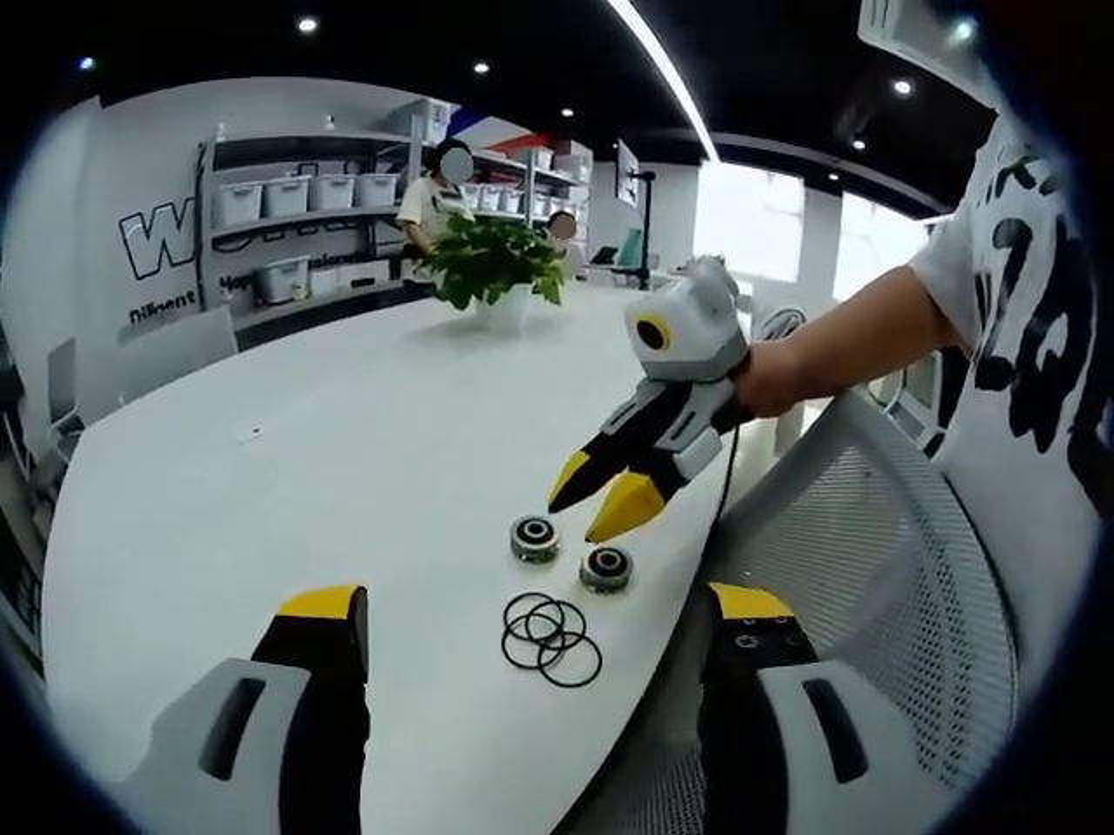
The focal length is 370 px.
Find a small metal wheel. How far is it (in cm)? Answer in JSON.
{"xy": [535, 543], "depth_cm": 29.4}
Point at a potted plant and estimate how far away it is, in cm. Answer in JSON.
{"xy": [493, 261], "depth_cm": 80.3}
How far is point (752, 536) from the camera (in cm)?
29.5
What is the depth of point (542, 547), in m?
0.291
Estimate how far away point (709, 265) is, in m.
0.210
